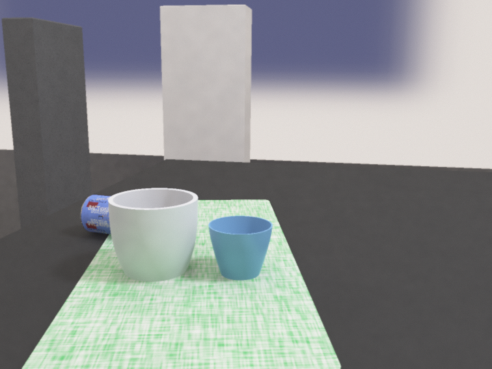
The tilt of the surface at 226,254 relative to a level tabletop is 76°.
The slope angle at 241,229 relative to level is 79°.
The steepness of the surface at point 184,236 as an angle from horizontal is 85°.
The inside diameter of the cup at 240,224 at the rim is 70 mm.
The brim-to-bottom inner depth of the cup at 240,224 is 50 mm.
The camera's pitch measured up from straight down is 78°.
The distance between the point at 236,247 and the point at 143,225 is 101 mm.
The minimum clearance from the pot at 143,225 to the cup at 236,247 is 14 mm.
